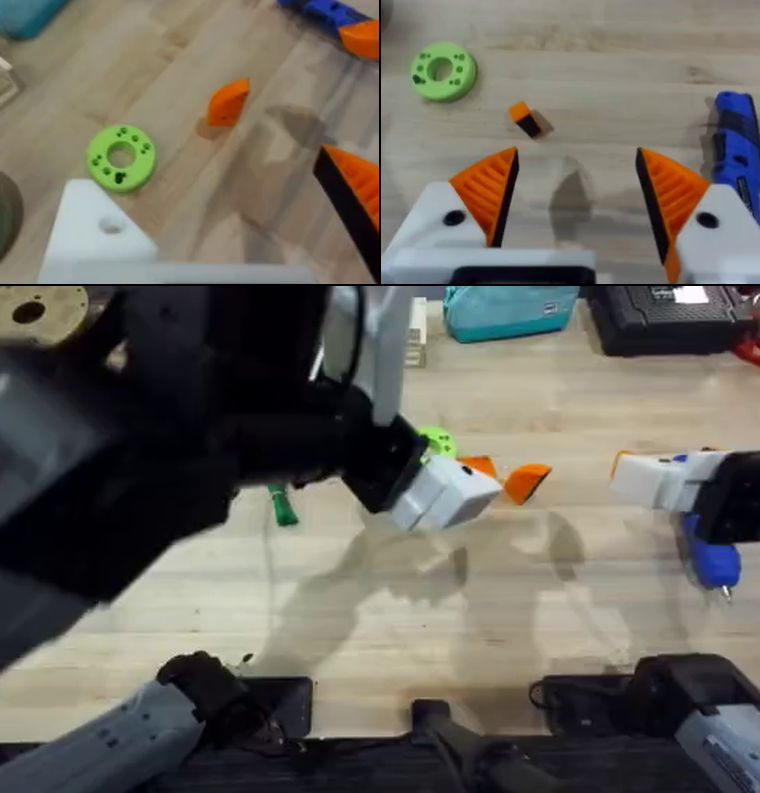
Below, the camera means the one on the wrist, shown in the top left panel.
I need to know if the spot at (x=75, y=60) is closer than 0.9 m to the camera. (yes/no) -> yes
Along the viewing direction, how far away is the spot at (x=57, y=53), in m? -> about 0.515 m
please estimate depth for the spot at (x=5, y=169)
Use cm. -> about 43.0 cm
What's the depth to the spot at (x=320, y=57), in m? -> about 0.561 m
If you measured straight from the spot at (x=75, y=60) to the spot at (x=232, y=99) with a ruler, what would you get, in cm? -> about 25.3 cm
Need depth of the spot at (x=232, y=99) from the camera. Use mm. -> about 427 mm
